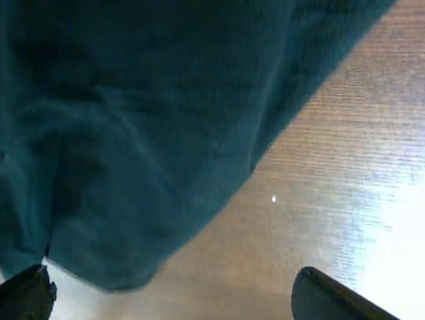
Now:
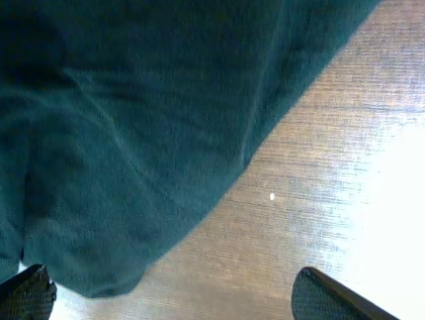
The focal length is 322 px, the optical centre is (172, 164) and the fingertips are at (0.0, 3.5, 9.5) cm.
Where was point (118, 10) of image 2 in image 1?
[143, 38]
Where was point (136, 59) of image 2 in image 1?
[159, 80]
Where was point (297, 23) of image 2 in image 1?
[294, 53]
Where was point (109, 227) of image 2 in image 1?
[127, 226]
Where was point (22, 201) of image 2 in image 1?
[50, 202]
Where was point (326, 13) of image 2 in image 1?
[318, 46]
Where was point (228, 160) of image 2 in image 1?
[237, 166]
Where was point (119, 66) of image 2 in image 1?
[143, 85]
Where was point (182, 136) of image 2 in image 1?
[197, 145]
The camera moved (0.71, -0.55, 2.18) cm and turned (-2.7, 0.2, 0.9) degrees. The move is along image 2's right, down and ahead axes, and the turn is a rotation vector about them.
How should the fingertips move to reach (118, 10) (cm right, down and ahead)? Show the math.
Same point in image 1: (143, 38)
Lens distortion: small
With the camera's turn undone = (143, 38) rotated by (2.7, -0.2, -0.9) degrees = (139, 21)
Shift in x = 139 - 118 = 21 px
Pixels from centre = 139 - 172 = -33 px
Depth = (focal length * move right - pixels from centre * move ahead) / shift = (322 * 0.71 - (-33) * 2.18) / 21 = (228.62 - (-71.94)) / 21 = 300.56 / 21 = 14.3 cm
Right of the camera = (x - centre x) * depth / focal length = (118 - 172) * 14.3 / 322 = -2.4 cm
Down from the camera = (y - centre y) * depth / focal length = (10 - 164) * 14.3 / 322 = -6.8 cm
From the fingertips = (right, down, depth) - fingertips = (-2.4, -6.8, 14.3) - (0.0, 3.5, 9.5) = (-2.4, -10.3, 4.8) cm
If I closed now, would that point be between the fingertips? no
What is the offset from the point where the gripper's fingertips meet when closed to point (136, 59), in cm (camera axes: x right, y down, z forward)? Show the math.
Same point in image 1: (159, 80)
Lens distortion: small
With the camera's turn undone = (159, 80) rotated by (2.7, -0.2, -0.9) degrees = (156, 64)
Shift in x = 156 - 136 = 20 px
Pixels from centre = 156 - 172 = -16 px
Depth = (focal length * move right - pixels from centre * move ahead) / shift = (322 * 0.71 - (-16) * 2.18) / 20 = (228.62 - (-34.88)) / 20 = 263.5 / 20 = 13.2 cm
Right of the camera = (x - centre x) * depth / focal length = (136 - 172) * 13.2 / 322 = -1.5 cm
Down from the camera = (y - centre y) * depth / focal length = (59 - 164) * 13.2 / 322 = -4.3 cm
From the fingertips = (right, down, depth) - fingertips = (-1.5, -4.3, 13.2) - (0.0, 3.5, 9.5) = (-1.5, -7.8, 3.7) cm
If I closed now, would that point be between the fingertips? no
